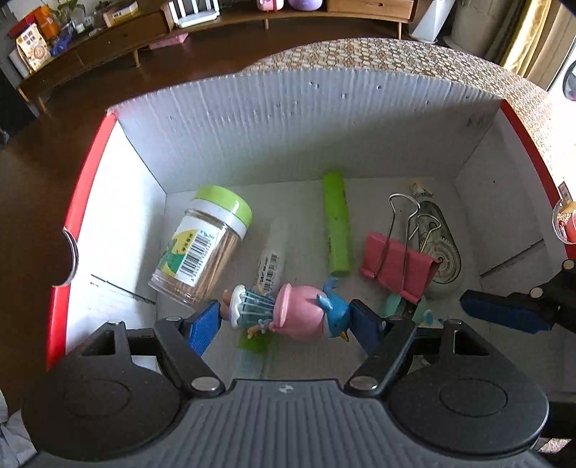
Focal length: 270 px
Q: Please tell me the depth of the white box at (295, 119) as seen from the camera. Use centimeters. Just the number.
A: 16.6
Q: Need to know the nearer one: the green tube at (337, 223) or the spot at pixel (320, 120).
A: spot at pixel (320, 120)
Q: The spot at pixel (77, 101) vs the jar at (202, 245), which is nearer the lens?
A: jar at (202, 245)
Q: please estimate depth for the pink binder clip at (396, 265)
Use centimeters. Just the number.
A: 16.9
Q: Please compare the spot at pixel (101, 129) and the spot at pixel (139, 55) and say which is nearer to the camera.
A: spot at pixel (101, 129)
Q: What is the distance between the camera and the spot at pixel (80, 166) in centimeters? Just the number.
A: 96.3
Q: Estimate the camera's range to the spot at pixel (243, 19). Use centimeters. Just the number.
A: 107.7
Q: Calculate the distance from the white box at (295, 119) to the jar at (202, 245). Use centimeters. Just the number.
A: 10.2
